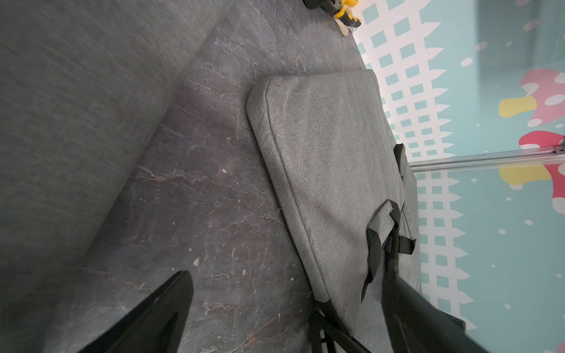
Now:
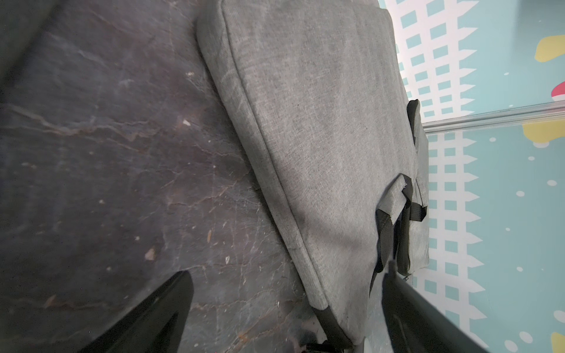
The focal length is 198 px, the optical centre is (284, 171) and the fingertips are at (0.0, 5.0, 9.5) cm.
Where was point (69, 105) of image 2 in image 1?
[163, 163]
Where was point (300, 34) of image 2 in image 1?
[308, 103]
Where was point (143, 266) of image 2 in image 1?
[191, 270]
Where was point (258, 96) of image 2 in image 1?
[284, 146]
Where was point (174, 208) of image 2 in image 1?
[213, 230]
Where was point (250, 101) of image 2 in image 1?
[278, 149]
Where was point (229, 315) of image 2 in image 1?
[243, 318]
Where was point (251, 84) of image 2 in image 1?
[280, 139]
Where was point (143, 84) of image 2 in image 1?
[202, 147]
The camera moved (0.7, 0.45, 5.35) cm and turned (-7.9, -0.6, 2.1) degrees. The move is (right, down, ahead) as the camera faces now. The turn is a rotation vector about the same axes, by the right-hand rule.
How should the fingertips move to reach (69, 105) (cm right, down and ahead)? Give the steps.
Same point in image 1: (163, 163)
Lens distortion: small
Corrected for the turn = (163, 163) rotated by (7.9, 0.6, -2.1) degrees = (163, 140)
Parallax in x = 163 - 69 = 94 px
Pixels from centre = 163 - 284 = -121 px
Depth = (focal length * move right - pixels from centre * move ahead) / parallax = (198 * 0.7 - (-121) * 5.35) / 94 = (138.6 - (-647.35)) / 94 = 785.95 / 94 = 8.4 cm
Right of the camera = (x - centre x) * depth / focal length = (69 - 284) * 8.4 / 198 = -9.1 cm
Down from the camera = (y - centre y) * depth / focal length = (105 - 171) * 8.4 / 198 = -2.8 cm
Offset = (right, down, depth) - fingertips = (-9.1, -2.8, 8.4) - (0.0, 5.0, 9.5) = (-9.1, -7.8, -1.1) cm
Would the fingertips close on that exact spot? no
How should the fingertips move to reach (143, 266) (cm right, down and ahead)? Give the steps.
Same point in image 1: (191, 270)
Lens distortion: small
Corrected for the turn = (191, 270) rotated by (7.9, 0.6, -2.1) degrees = (202, 241)
Parallax in x = 202 - 143 = 59 px
Pixels from centre = 202 - 284 = -82 px
Depth = (focal length * move right - pixels from centre * move ahead) / parallax = (198 * 0.7 - (-82) * 5.35) / 59 = (138.6 - (-438.7)) / 59 = 577.3 / 59 = 9.8 cm
Right of the camera ≈ -7.0 cm
Down from the camera ≈ 4.4 cm
Offset = (right, down, depth) - fingertips = (-7.0, 4.4, 9.8) - (0.0, 5.0, 9.5) = (-7.0, -0.6, 0.3) cm
Would the fingertips close on that exact spot? no
